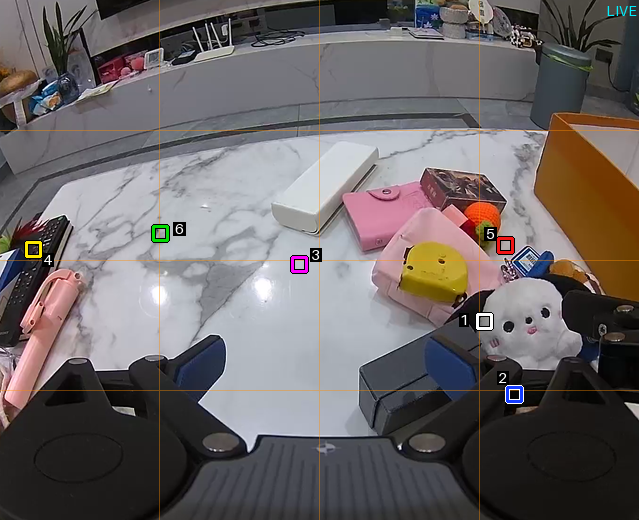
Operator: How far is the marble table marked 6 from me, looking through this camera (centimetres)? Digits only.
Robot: 40.2
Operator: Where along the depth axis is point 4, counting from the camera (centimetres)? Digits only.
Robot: 37.5
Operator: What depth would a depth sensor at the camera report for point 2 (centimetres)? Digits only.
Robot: 8.5
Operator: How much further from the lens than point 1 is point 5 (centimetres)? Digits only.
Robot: 11.2
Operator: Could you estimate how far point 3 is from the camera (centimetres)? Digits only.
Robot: 34.5
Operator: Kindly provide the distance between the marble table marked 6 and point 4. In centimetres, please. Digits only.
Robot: 20.5
